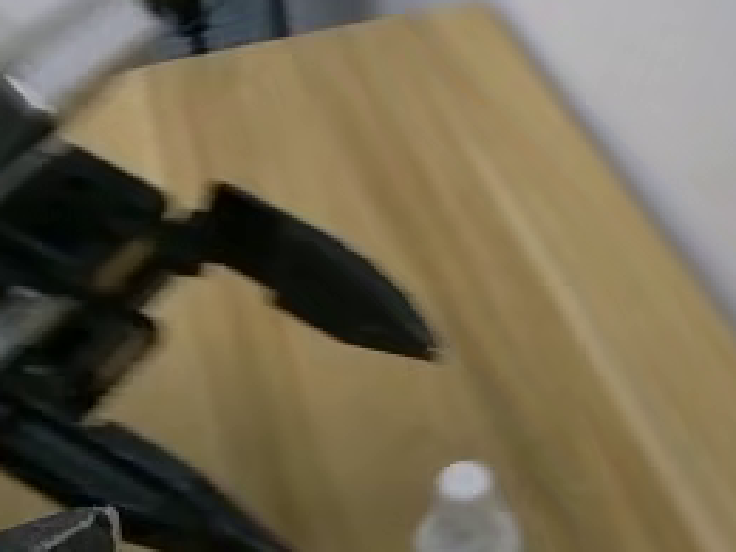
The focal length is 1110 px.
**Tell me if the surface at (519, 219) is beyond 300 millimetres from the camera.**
yes

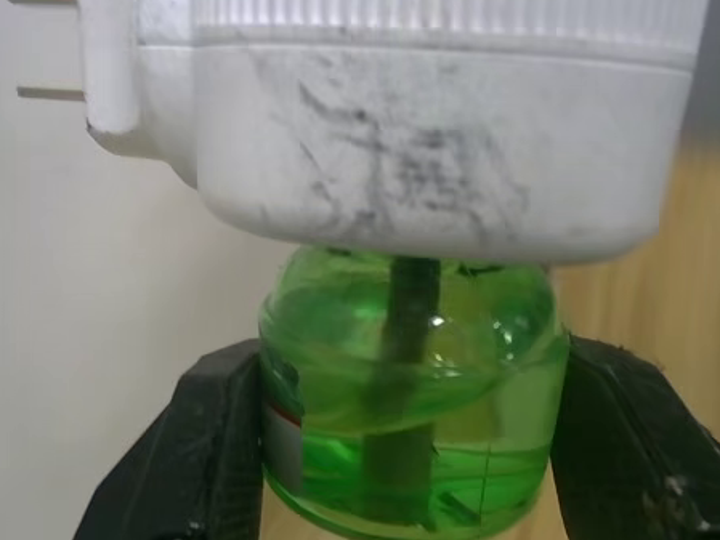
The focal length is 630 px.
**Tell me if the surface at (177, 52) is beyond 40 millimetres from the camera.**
yes

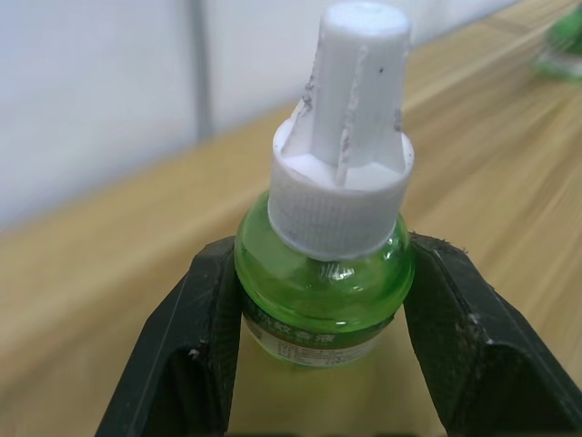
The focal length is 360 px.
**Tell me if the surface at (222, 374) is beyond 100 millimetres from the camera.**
no

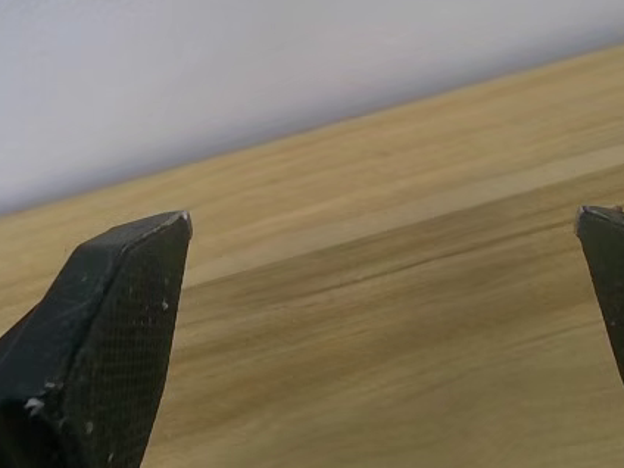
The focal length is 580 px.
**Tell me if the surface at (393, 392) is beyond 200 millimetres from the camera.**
no

